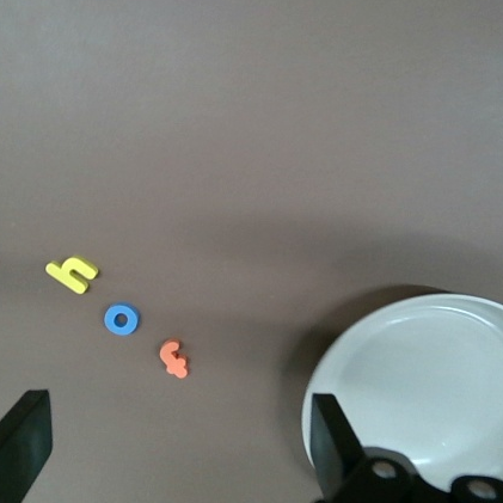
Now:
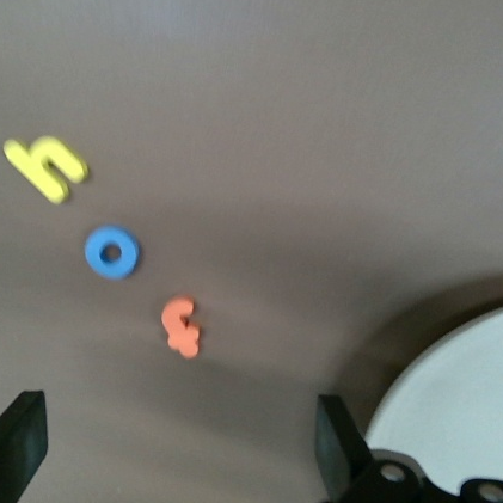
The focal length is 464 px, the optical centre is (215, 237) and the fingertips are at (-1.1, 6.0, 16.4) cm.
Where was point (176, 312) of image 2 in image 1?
[168, 349]
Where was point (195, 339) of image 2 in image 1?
[184, 365]
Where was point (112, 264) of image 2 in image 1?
[122, 326]
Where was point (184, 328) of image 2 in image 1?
[175, 359]
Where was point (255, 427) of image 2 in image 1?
[234, 417]
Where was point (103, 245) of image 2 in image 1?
[115, 315]
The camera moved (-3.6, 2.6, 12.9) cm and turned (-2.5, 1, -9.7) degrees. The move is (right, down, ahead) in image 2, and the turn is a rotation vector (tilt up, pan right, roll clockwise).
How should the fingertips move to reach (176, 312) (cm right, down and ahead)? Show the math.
In image 1: (168, 349)
Lens distortion: small
Without the rotation = (168, 349) rotated by (2.5, -1, 9.7) degrees = (144, 318)
Parallax in x = 144 - 176 = -32 px
Pixels from centre = 144 - 215 = -71 px
Depth = (focal length · move right - pixels from centre · move ahead) / parallax = (464 · (-3.6) - (-71) · 12.9) / (-32) = (-1670.4 - (-915.9)) / (-32) = -754.5 / (-32) = 23.6 cm
Right of the camera = (x - centre x) · depth / focal length = (176 - 215) · 23.6 / 464 = -2.0 cm
Down from the camera = (y - centre y) · depth / focal length = (312 - 237) · 23.6 / 464 = 3.8 cm
Offset = (right, down, depth) - fingertips = (-2.0, 3.8, 23.6) - (-1.1, 6.0, 16.4) = (-0.9, -2.2, 7.2) cm
Between the fingers? no
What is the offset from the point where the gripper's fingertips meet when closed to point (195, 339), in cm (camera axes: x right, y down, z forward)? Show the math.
In image 1: (184, 365)
Lens distortion: small
Without the rotation = (184, 365) rotated by (2.5, -1, 9.7) degrees = (157, 336)
Parallax in x = 157 - 195 = -38 px
Pixels from centre = 157 - 215 = -58 px
Depth = (focal length · move right - pixels from centre · move ahead) / parallax = (464 · (-3.6) - (-58) · 12.9) / (-38) = (-1670.4 - (-748.2)) / (-38) = -922.2 / (-38) = 24.3 cm
Right of the camera = (x - centre x) · depth / focal length = (195 - 215) · 24.3 / 464 = -1.0 cm
Down from the camera = (y - centre y) · depth / focal length = (339 - 237) · 24.3 / 464 = 5.3 cm
Offset = (right, down, depth) - fingertips = (-1.0, 5.3, 24.3) - (-1.1, 6.0, 16.4) = (0.1, -0.7, 7.9) cm
Between the fingers? no
